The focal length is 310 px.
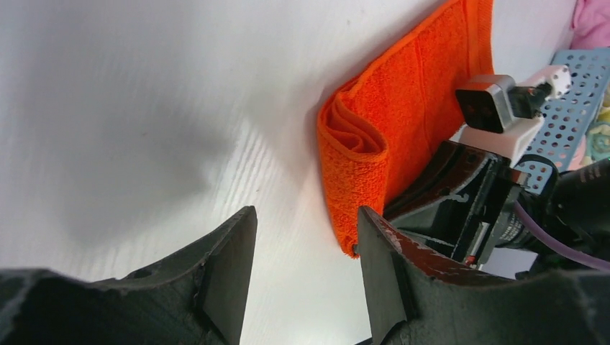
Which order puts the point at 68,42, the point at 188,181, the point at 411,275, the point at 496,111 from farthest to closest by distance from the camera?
1. the point at 496,111
2. the point at 188,181
3. the point at 68,42
4. the point at 411,275

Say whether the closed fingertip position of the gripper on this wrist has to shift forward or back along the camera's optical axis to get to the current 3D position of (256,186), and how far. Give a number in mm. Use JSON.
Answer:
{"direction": "forward", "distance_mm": 26}

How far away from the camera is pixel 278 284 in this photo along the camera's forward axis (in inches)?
8.55

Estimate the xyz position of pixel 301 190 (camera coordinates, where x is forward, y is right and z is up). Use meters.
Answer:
(0.202, -0.006, -0.011)

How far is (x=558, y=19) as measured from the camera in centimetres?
48.3

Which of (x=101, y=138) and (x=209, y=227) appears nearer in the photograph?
(x=101, y=138)

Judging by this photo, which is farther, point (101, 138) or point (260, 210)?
point (260, 210)

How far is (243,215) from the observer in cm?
12.3

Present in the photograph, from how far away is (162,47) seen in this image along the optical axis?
0.394 feet

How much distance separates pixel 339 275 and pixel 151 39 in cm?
22.5

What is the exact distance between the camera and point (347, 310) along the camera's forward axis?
30.4 cm

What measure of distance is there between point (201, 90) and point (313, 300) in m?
0.19

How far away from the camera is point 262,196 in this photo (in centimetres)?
18.1

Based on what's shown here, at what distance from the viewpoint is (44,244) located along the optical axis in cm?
11.5

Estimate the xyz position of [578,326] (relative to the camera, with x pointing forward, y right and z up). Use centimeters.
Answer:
(3.2, 2.8, -1.6)

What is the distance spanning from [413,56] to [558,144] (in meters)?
0.42

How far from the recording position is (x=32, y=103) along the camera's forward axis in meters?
0.10

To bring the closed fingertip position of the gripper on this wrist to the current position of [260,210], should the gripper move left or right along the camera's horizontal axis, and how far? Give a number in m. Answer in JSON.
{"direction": "left", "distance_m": 0.027}

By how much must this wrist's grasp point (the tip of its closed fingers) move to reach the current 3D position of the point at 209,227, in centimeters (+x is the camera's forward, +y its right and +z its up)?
(1.3, -5.0, -1.0)

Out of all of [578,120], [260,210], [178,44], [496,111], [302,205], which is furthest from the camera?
[578,120]

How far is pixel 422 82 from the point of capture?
0.769 feet

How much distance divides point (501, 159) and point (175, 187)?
0.23 meters

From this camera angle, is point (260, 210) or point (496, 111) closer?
point (260, 210)

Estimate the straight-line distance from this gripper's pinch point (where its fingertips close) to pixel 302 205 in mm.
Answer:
59

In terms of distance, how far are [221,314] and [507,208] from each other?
0.741 feet

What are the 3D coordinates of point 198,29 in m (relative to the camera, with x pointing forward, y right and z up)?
(0.127, -0.046, 0.060)

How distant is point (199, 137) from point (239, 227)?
0.05 metres
